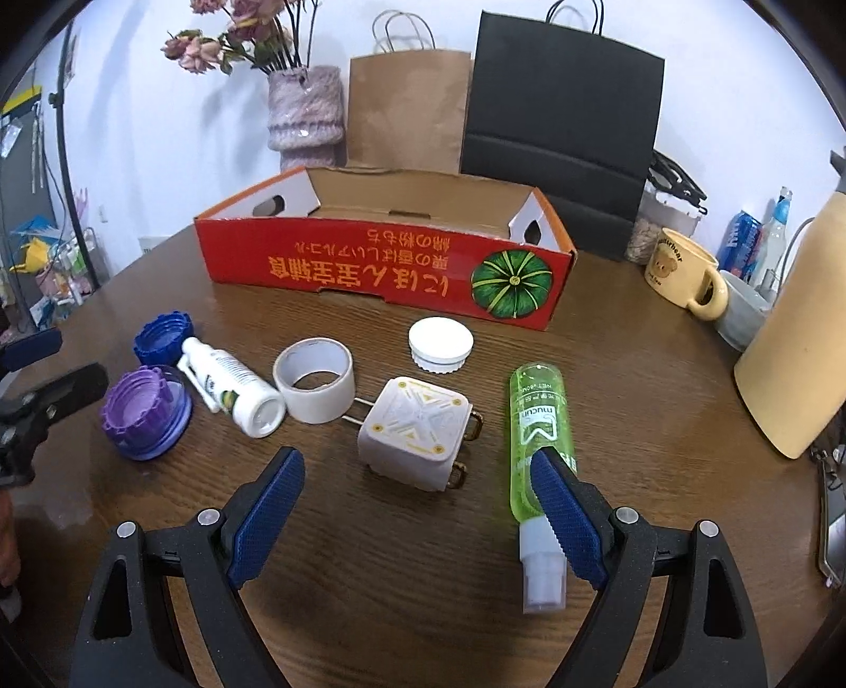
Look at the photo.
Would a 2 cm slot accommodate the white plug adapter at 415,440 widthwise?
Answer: no
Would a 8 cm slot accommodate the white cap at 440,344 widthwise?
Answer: yes
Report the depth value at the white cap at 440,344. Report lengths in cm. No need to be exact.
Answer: about 20 cm
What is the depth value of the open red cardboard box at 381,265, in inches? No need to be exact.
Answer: about 9 in
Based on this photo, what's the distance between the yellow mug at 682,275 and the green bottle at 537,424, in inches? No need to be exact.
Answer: about 13 in
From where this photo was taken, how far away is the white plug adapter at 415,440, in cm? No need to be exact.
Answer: about 13 cm
